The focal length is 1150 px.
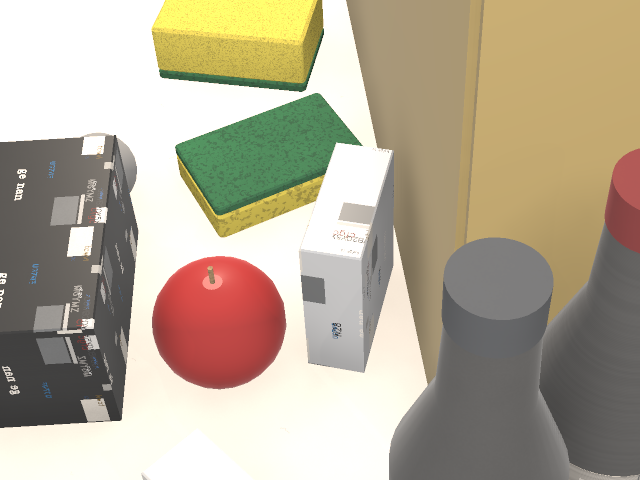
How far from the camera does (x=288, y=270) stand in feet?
2.06

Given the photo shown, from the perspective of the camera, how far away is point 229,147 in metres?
0.66

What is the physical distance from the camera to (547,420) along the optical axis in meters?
0.36

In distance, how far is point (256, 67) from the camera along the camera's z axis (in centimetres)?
72.0

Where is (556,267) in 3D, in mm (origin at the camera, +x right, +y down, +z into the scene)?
(93, 11, 449)

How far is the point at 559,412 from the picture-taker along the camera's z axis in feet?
1.29

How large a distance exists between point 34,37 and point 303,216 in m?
0.26

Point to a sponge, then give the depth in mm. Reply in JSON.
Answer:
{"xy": [262, 163], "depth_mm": 650}

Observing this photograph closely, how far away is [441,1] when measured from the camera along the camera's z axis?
16.06 inches

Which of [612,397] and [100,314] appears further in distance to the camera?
[100,314]

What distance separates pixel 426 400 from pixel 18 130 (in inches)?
17.15

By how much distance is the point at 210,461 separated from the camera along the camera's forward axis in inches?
19.83

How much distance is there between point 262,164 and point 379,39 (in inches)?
3.84

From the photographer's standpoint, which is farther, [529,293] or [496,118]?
[496,118]

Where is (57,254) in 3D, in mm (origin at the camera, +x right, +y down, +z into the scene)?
(-124, 7, 541)

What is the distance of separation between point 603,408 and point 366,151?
21.8 centimetres

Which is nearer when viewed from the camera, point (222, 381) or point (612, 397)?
point (612, 397)

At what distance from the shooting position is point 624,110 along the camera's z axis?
1.285 ft
